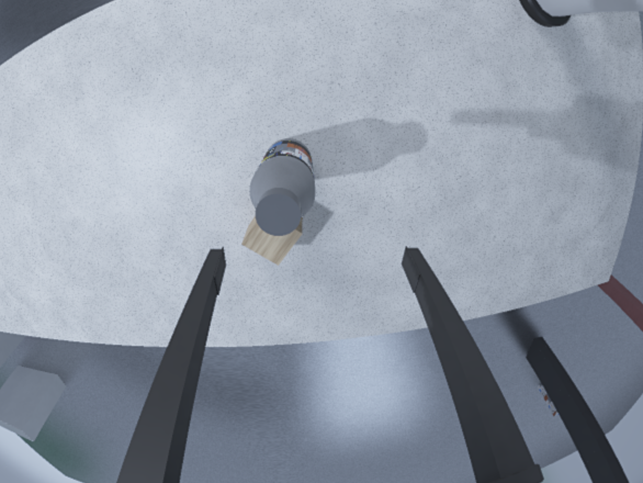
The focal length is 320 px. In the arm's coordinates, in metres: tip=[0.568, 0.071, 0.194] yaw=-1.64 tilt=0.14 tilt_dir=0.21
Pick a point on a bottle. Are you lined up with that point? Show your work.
Bottle: at (281, 179)
Spot straight below the gripper: (311, 187)
Error right in the image ≈ -0.022 m
Error up in the image ≈ 0.011 m
Image right, in the arm's axes = (cos(yaw), sin(yaw)) = (cos(-1.64), sin(-1.64)) = (-0.069, -0.998)
Image up, in the arm's axes = (-sin(yaw), cos(yaw)) = (0.998, -0.069)
Move = error right * image right + error up * image up = -0.022 * (-0.069, -0.998) + 0.011 * (0.998, -0.069) = (0.012, 0.021) m
Goal = tip + move = (0.568, 0.071) + (0.012, 0.021) = (0.580, 0.092) m
Distance to move = sqrt(0.012^2 + 0.021^2) = 0.024 m
Lined up (within 0.02 m)? 0.024 >= 0.02, so no
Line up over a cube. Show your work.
Cube: at (269, 243)
Spot straight below the gripper: (311, 187)
Error right in the image ≈ -0.040 m
Error up in the image ≈ -0.083 m
Image right, in the arm's axes = (cos(yaw), sin(yaw)) = (cos(-1.64), sin(-1.64)) = (-0.069, -0.998)
Image up, in the arm's axes = (-sin(yaw), cos(yaw)) = (0.998, -0.069)
Move = error right * image right + error up * image up = -0.040 * (-0.069, -0.998) + (-0.083) * (0.998, -0.069) = (-0.080, 0.046) m
Goal = tip + move = (0.568, 0.071) + (-0.080, 0.046) = (0.488, 0.117) m
Distance to move = sqrt((-0.080)^2 + 0.046^2) = 0.092 m
Lined up already (within 0.02 m)? 0.092 >= 0.02, so no
